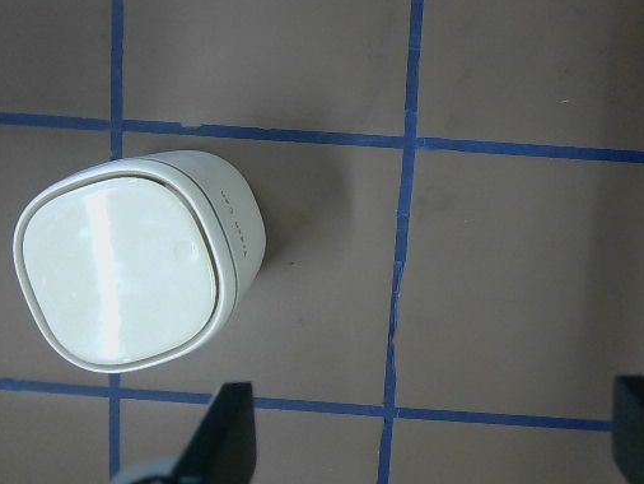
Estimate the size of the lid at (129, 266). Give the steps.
True span ≈ 12.1 cm
Endpoints: (30, 300), (205, 241)
Span in the image = sqrt((205 - 30)^2 + (300 - 241)^2) = 185 px
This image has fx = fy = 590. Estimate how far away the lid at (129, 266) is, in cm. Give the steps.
Depth = focal length * true span / span in the image = 590 * 12.1 / 185 = 38.6 cm
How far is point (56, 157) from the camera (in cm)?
49.0
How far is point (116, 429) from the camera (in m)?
0.524
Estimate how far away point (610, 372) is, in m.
0.507
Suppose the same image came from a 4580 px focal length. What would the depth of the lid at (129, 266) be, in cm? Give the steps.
Depth = focal length * true span / span in the image = 4580 * 12.1 / 185 = 299.6 cm
